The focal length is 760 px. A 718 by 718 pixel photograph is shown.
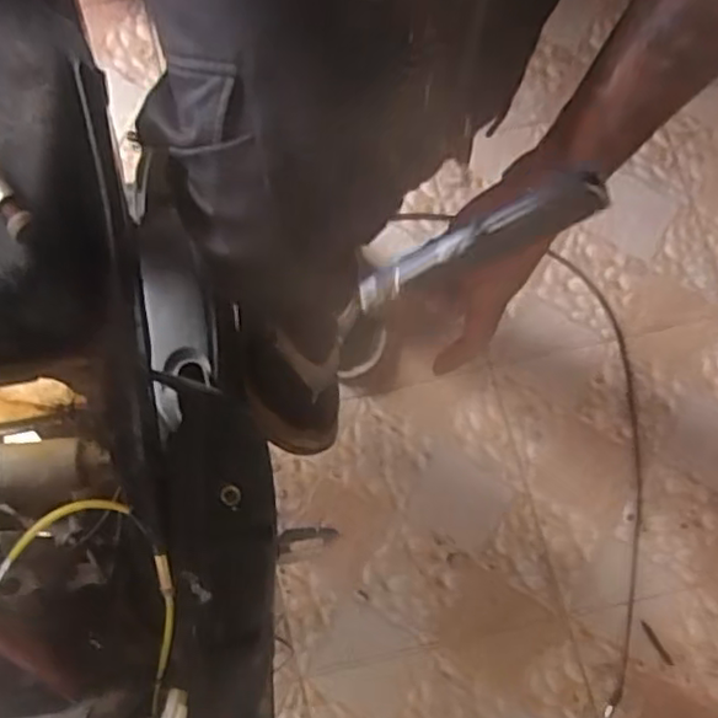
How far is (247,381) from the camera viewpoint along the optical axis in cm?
88.7

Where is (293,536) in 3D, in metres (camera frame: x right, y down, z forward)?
(-0.075, 0.204, 0.819)

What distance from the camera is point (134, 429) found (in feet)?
1.785

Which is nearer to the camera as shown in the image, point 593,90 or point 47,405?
point 593,90

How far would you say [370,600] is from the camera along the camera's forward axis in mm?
1080

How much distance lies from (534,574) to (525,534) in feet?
0.207

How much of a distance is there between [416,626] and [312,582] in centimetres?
16.6

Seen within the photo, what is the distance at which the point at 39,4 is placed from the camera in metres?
0.522

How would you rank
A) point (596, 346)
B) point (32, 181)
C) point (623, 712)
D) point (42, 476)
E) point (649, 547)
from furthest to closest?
point (596, 346)
point (649, 547)
point (623, 712)
point (42, 476)
point (32, 181)

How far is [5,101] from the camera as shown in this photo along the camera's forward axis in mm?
492

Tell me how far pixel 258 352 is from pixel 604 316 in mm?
661

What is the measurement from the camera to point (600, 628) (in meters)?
1.098

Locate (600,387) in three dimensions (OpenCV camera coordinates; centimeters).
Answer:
(37.2, 6.4, 125.3)

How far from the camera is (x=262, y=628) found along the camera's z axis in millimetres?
708

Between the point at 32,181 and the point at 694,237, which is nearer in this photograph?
the point at 32,181

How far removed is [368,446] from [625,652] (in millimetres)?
487

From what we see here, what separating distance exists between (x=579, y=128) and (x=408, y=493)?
738 millimetres

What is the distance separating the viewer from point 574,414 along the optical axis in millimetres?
1237

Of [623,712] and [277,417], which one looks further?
[623,712]

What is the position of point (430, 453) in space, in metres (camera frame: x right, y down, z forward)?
(0.106, 0.157, 1.180)

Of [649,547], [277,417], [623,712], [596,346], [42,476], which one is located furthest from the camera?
[596,346]

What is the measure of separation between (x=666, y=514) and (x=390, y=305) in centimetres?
53.9

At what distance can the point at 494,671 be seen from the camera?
106.2 cm
